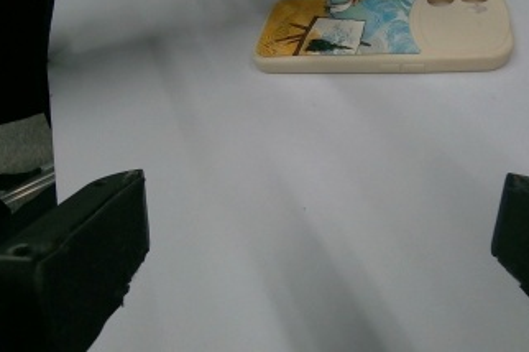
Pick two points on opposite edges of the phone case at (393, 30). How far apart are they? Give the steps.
True size ≈ 16.3 cm
Opposite edges: (262, 35), (510, 26)
Apparent size = √((510 - 262)² + (35 - 26)²) = 248 px
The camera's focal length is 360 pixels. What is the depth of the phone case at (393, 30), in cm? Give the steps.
Distance = focal length × true size / apparent size = 360 × 16.3 / 248 = 23.7 cm
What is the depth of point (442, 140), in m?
0.195
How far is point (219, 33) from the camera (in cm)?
30.4
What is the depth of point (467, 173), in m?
0.180
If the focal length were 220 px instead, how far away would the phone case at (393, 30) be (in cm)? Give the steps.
Distance = focal length × true size / apparent size = 220 × 16.3 / 248 = 14.5 cm
